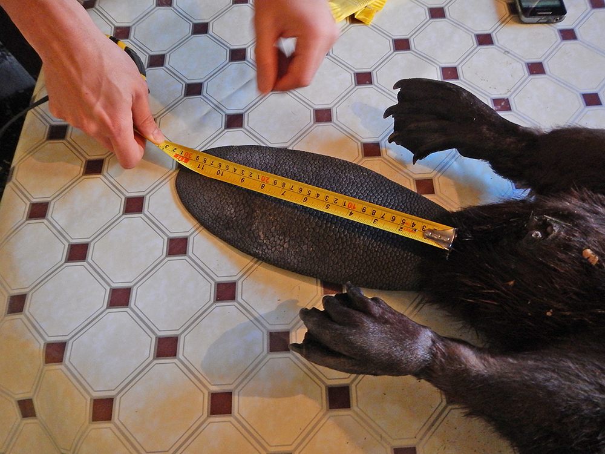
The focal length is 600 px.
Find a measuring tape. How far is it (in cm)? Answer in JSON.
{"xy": [304, 190], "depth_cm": 64.7}
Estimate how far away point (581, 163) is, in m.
0.60
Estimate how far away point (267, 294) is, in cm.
64.0
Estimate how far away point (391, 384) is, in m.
0.60
